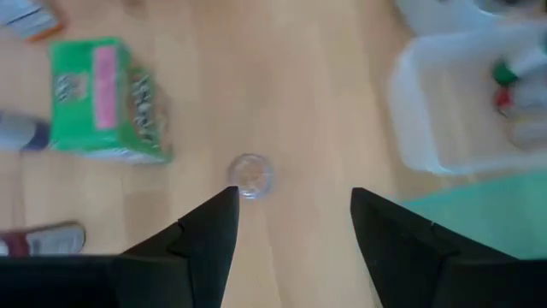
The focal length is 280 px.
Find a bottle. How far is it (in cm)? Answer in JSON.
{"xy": [23, 129], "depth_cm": 25.0}
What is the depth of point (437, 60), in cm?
29.8
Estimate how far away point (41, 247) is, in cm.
21.7
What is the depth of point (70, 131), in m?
0.167
